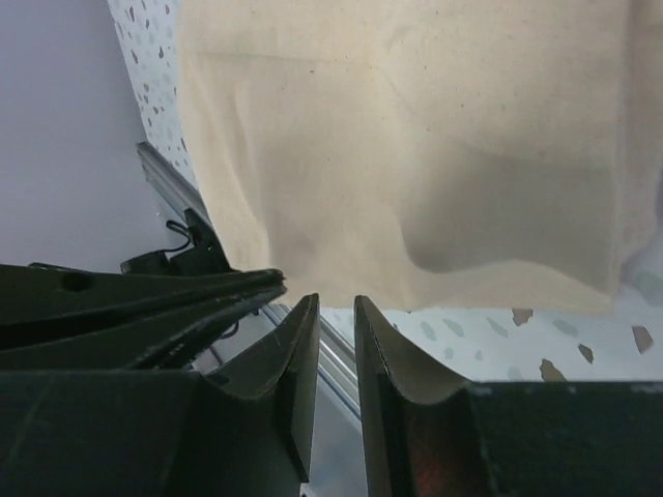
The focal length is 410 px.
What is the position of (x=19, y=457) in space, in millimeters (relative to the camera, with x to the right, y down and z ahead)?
(-24, 15, 30)

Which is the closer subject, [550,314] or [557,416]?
[557,416]

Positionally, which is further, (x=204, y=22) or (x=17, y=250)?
(x=17, y=250)

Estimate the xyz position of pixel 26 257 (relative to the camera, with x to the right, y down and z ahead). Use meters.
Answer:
(-0.536, 0.004, 0.688)

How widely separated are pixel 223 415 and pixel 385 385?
3.6cm

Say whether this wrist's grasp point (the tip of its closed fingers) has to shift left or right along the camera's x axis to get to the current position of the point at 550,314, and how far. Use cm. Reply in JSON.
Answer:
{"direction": "right", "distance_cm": 10.7}

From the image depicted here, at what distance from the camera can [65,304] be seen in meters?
0.13

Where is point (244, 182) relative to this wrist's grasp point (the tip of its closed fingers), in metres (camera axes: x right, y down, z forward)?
(-0.055, -0.061, 0.093)

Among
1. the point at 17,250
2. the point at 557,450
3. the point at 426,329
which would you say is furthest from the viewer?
the point at 17,250

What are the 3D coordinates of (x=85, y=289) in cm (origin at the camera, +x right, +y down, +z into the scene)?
(-8.9, 1.2, 14.0)

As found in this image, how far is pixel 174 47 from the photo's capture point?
42.2 cm

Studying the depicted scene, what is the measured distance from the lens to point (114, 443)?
3.0cm

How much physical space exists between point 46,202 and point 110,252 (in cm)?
15.5

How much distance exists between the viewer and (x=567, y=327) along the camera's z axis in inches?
7.82

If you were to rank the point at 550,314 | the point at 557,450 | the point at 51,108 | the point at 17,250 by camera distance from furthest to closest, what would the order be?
1. the point at 17,250
2. the point at 51,108
3. the point at 550,314
4. the point at 557,450

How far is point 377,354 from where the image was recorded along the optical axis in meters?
0.09

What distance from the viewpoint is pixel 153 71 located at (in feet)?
1.65

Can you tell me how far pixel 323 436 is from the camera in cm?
59.1

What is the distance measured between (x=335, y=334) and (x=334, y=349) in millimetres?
23

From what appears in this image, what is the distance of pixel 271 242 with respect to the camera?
233mm

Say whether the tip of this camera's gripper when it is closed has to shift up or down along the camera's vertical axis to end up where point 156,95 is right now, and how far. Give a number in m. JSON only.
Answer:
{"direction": "up", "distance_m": 0.228}

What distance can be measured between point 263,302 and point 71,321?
0.07 meters

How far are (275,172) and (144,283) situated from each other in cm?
9.4

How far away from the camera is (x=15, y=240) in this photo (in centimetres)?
65.9

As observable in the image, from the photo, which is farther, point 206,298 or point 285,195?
point 285,195

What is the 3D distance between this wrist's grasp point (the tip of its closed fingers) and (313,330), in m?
0.04

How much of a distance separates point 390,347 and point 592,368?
0.16m
